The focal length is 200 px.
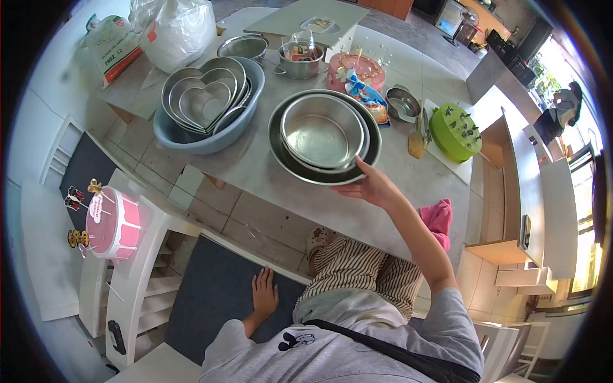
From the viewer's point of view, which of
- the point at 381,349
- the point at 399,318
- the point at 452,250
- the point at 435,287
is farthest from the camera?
the point at 452,250

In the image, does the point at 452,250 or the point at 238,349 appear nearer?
the point at 238,349

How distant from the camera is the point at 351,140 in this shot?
0.449 metres

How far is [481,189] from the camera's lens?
1.147m

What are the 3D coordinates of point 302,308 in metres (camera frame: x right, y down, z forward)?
(-0.012, 0.269, 0.426)

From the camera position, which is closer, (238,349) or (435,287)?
(238,349)

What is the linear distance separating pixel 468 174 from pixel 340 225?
1.669 feet

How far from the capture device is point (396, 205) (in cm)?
33.6

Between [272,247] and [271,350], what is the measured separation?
648mm

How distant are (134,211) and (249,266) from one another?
38.9 cm

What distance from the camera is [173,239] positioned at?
0.796m

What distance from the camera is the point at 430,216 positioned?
0.453m

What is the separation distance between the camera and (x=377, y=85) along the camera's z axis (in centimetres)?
49.2

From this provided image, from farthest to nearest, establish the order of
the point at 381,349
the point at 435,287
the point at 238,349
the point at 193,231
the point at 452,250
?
the point at 193,231 > the point at 452,250 > the point at 435,287 > the point at 238,349 > the point at 381,349

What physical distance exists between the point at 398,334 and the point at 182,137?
24.81 inches

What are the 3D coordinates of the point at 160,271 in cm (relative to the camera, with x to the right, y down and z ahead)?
(-75.6, 38.0, 75.4)

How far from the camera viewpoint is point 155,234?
0.359m

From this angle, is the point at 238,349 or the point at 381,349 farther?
the point at 238,349

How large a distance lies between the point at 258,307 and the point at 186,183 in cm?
75.7

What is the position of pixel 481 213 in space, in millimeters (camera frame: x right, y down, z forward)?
(1306, 116, 1038)

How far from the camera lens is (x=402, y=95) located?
20.27 inches

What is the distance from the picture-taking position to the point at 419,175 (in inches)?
19.54

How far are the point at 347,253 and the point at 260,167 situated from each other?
1.079 feet
